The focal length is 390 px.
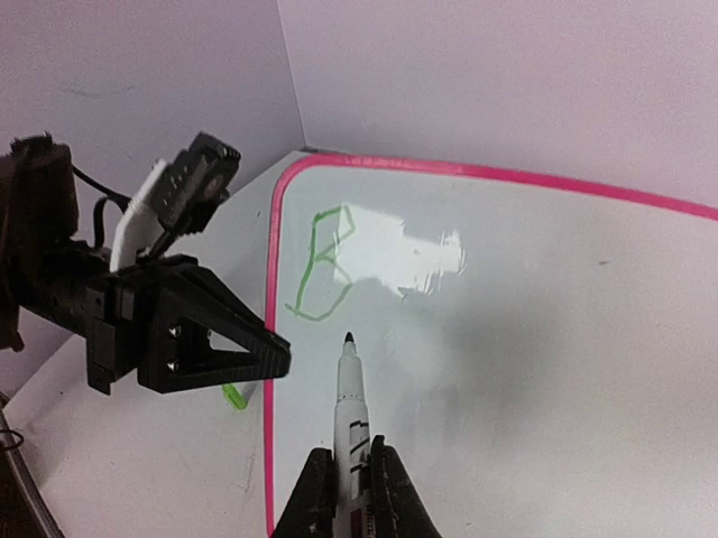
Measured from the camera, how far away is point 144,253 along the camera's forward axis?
20.4 cm

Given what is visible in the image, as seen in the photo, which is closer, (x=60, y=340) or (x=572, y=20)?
(x=572, y=20)

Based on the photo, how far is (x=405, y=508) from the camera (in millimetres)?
64

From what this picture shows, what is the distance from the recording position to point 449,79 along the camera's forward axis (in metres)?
0.534

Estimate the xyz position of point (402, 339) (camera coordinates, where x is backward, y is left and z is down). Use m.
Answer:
(-0.191, -0.026, 0.035)

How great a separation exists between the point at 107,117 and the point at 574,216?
57.0 centimetres

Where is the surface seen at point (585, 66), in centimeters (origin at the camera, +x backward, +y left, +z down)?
(-39.4, -30.6, -26.6)

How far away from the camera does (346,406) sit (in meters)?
0.109

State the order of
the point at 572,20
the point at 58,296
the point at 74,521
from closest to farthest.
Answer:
the point at 58,296 < the point at 74,521 < the point at 572,20

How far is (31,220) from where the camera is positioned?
17.5 cm

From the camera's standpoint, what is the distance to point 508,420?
177 mm

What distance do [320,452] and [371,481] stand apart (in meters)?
0.016

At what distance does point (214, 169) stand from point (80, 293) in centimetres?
11.2

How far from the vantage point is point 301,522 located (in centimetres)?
6.0

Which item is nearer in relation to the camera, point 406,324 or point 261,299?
point 406,324

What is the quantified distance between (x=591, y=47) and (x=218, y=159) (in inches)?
18.74

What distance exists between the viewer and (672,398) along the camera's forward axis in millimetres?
146

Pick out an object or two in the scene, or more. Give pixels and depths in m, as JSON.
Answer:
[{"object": "green writing", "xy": [323, 267], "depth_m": 0.200}, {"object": "white marker", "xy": [350, 392], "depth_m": 0.115}]
